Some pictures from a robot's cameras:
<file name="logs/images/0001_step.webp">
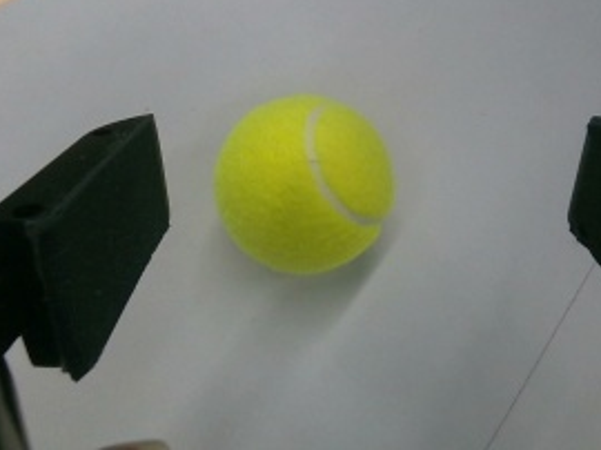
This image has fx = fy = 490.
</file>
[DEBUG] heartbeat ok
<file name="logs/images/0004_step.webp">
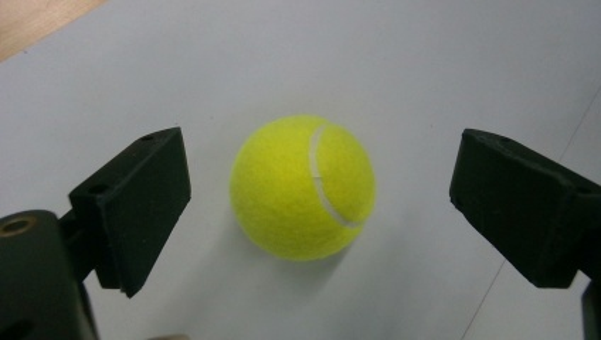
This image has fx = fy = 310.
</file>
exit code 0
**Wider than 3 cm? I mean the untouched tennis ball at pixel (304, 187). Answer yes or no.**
yes

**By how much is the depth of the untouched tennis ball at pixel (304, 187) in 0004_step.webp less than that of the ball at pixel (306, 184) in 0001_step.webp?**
3.9 cm

